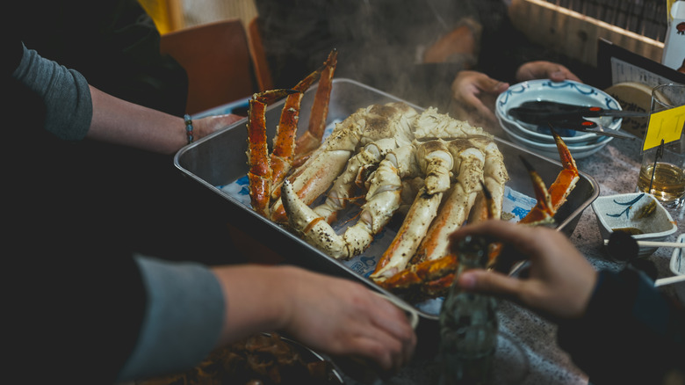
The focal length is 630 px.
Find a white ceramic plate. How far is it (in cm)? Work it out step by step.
Position in the image: (560, 97)
Edge pixels: (497, 98), (620, 109)
Size in pixels = √((620 - 497)² + (109 - 98)²) = 123 px
Real size ≈ 18.4 cm
Distance = focal length × real size / size in pixels = 630 × 18.4 / 123 = 94.2 cm
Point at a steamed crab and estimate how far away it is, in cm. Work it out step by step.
Position in the image: (385, 182)
Edge pixels: (248, 156), (553, 211)
Size in pixels = √((553 - 248)² + (211 - 156)²) = 310 px
Real size ≈ 37.5 cm
Distance = focal length × real size / size in pixels = 630 × 37.5 / 310 = 76.2 cm
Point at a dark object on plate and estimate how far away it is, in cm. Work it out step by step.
Position in the image: (565, 112)
Edge pixels: (508, 111), (647, 112)
Size in pixels = √((647 - 508)² + (112 - 111)²) = 139 px
Real size ≈ 19.2 cm
Distance = focal length × real size / size in pixels = 630 × 19.2 / 139 = 87.0 cm
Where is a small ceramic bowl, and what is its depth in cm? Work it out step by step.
Position in the image: (631, 218)
Edge pixels: (592, 205), (675, 230)
Size in pixels = √((675 - 592)² + (230 - 205)²) = 87 px
Real size ≈ 10.4 cm
Distance = focal length × real size / size in pixels = 630 × 10.4 / 87 = 75.3 cm
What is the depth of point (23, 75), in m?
0.784
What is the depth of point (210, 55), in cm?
122.1
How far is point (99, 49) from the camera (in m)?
1.016
